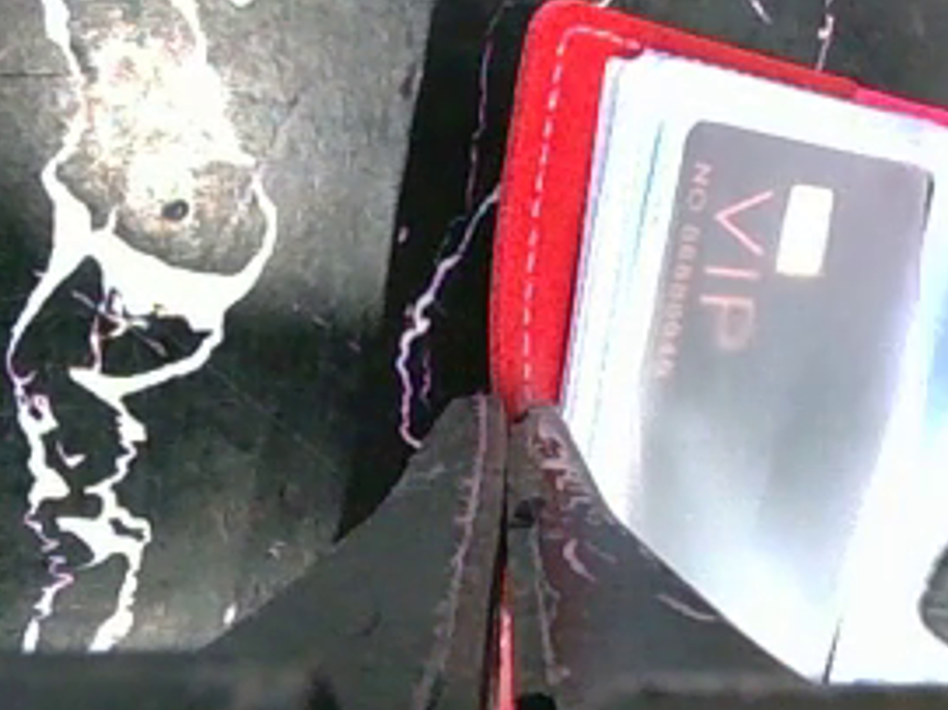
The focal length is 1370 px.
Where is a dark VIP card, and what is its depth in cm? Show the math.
Location: (788, 264)
Edge pixels: (723, 566), (813, 145)
Size in pixels = √((813 − 723)² + (566 − 145)²) = 431 px
Real size ≈ 5.5 cm
Distance from the camera = focal length × real size ÷ size in pixels = 1370 × 5.5 ÷ 431 = 17.5 cm
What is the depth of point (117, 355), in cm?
15.1
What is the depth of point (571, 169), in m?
0.151
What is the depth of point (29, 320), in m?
0.147
